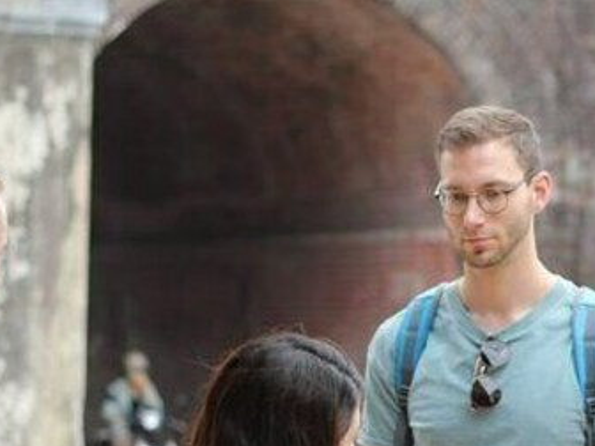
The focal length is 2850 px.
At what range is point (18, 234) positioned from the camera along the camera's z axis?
16337 millimetres

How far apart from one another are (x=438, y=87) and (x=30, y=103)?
13.8 feet

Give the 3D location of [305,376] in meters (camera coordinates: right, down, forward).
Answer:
(0.01, 0.25, 4.69)

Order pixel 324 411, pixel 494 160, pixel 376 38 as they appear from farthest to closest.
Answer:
pixel 376 38
pixel 494 160
pixel 324 411

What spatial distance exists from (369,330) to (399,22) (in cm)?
245

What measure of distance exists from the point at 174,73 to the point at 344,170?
1846 mm

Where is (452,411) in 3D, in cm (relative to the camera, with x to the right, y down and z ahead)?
(32, 39, 582)

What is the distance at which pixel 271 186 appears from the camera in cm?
2209

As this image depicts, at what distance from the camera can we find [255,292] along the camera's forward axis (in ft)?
74.3

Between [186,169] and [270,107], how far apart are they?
79.5 inches

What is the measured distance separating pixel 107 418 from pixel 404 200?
3.61 meters

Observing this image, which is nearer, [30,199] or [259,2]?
[30,199]

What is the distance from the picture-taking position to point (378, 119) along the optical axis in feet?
66.9

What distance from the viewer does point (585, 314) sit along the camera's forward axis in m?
5.85

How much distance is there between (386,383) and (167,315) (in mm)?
18066

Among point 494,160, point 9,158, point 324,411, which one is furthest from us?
point 9,158

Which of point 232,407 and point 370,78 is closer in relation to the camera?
point 232,407

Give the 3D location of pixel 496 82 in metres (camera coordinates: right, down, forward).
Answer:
(1.36, -0.97, 19.52)

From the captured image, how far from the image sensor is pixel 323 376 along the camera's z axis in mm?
4700

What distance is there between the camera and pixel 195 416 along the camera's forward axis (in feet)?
16.0

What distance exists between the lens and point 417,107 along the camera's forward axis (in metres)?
20.0

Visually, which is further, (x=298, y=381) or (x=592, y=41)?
(x=592, y=41)

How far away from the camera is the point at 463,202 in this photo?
5.83m
